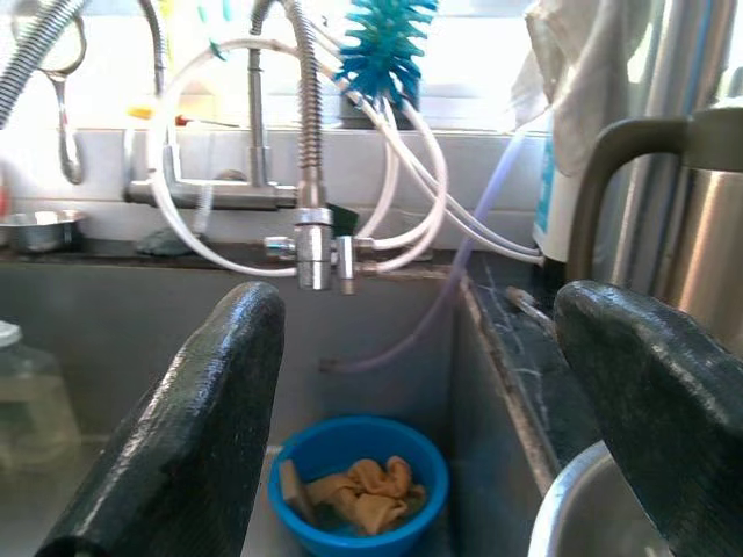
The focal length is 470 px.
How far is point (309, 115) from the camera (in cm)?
29.2
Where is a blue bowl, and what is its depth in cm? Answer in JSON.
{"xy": [326, 449], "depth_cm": 48.3}
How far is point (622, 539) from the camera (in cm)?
13.3
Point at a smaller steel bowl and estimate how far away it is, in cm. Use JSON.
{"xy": [42, 231], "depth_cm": 47.6}
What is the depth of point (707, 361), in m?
0.06
